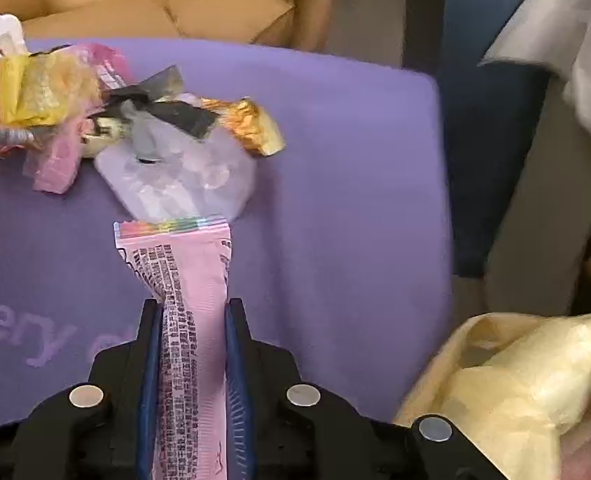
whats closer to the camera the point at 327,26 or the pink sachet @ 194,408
the pink sachet @ 194,408
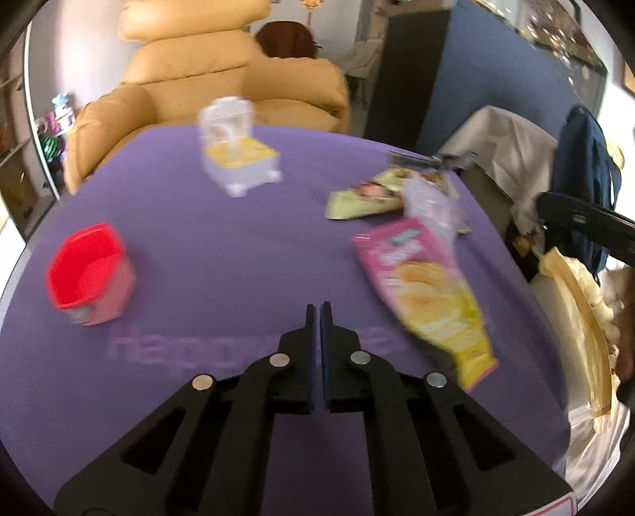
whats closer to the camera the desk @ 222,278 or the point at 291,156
the desk @ 222,278
